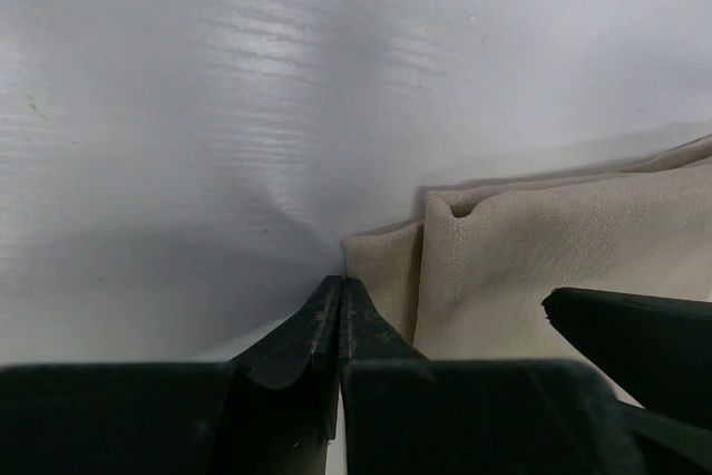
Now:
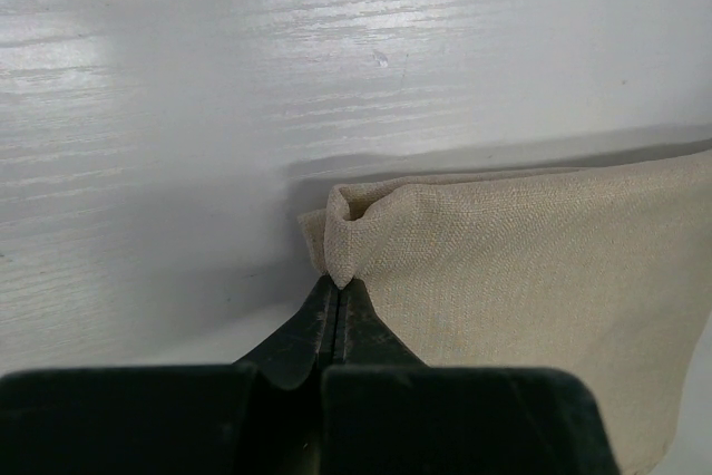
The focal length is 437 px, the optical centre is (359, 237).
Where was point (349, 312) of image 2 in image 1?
on the gripper
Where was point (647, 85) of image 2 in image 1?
[655, 118]
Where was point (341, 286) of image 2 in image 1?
on the gripper
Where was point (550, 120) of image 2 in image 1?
[582, 127]
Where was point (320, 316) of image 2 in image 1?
on the gripper
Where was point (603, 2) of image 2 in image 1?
[642, 31]
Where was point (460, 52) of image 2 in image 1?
[531, 36]
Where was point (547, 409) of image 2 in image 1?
on the gripper
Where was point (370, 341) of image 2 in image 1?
on the gripper
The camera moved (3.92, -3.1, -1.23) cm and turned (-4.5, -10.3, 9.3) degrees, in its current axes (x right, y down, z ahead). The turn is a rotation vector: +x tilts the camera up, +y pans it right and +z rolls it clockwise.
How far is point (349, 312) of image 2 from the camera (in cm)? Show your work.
In image 1: it moves with the camera, so can't triangulate
Estimated depth ~ 10.6 cm
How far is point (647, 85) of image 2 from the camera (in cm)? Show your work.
In image 1: (655, 118)
Lens distortion: small
Without the rotation = (655, 118) rotated by (4.5, 10.3, -9.3) degrees = (767, -5)
Disparity in x = 767 - 647 = 120 px
Pixels from centre = 767 - 359 = 408 px
Depth = (focal length * move right - pixels from centre * move ahead) / disparity = (437 * 3.92 - 408 * (-1.23)) / 120 = (1713.04 - (-501.84)) / 120 = 2214.88 / 120 = 18.5 cm
